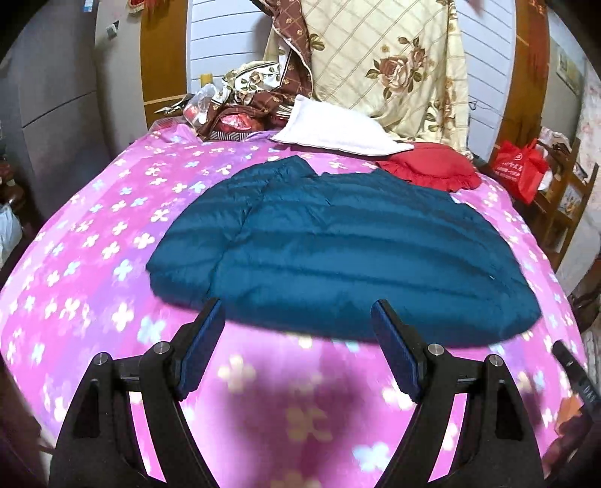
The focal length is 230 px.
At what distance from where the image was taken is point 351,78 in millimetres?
788

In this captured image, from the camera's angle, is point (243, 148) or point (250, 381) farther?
point (243, 148)

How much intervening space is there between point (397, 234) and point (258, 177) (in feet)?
0.738

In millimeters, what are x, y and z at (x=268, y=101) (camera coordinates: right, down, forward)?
(-113, -562, 772)

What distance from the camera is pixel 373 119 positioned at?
76.2 centimetres

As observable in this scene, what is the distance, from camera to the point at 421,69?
0.676 metres

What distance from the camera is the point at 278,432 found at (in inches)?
6.68

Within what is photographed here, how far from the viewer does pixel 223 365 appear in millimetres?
218

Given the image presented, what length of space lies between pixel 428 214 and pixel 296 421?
1.015 ft

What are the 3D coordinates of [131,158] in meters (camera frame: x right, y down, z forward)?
(-0.528, -0.277, 0.560)

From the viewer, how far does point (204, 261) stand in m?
0.229

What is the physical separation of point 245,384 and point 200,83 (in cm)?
128.6

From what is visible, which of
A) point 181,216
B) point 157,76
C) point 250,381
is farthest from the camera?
point 157,76

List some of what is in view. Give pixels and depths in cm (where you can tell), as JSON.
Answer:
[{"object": "white pillow", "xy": [334, 128], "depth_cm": 66.0}, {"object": "red bag", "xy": [520, 169]}, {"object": "teal quilted jacket", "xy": [331, 248], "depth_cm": 23.6}, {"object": "red frilled cushion", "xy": [432, 165], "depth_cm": 56.8}, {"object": "heaped floral quilt", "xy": [253, 77], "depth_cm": 78.1}, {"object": "pink flowered bedspread", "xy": [94, 263]}]

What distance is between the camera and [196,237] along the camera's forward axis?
0.806 feet

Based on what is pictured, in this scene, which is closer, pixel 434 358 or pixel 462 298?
pixel 434 358

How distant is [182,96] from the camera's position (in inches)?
38.20

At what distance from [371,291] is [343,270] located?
0.113 ft
